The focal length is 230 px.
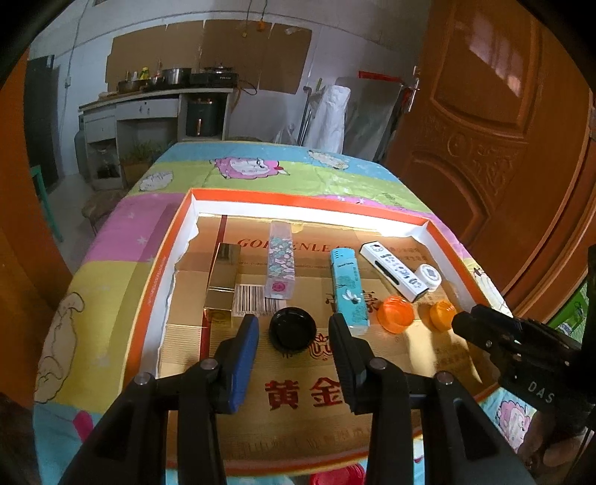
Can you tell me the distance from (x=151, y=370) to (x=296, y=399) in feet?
0.294

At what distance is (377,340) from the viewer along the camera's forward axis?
0.157 metres

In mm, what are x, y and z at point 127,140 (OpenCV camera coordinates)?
(-1279, -917, 1208)

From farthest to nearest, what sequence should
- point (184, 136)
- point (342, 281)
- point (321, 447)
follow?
point (184, 136) → point (342, 281) → point (321, 447)

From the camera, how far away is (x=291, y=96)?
61.84 inches

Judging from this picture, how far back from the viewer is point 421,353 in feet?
0.508

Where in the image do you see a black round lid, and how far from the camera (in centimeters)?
(292,328), 13.9 centimeters

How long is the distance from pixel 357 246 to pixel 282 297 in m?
0.116

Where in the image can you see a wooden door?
(503, 123)

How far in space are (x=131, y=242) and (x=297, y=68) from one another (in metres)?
2.019

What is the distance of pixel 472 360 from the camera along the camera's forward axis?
155mm

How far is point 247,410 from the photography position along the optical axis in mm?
109

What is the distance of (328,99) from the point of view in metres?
1.077

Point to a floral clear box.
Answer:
[280,267]

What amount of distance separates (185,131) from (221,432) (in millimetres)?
1713

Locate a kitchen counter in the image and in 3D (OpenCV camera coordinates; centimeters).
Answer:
[157,101], at (-88.1, -101.4, 98.6)

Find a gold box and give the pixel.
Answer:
(222, 278)

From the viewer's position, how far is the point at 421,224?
0.274m

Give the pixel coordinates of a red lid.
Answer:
[335,478]

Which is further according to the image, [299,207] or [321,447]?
[299,207]

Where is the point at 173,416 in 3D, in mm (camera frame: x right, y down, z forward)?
(-70, 89, 95)

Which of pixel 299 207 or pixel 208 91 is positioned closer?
pixel 299 207

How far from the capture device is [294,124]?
5.721 ft
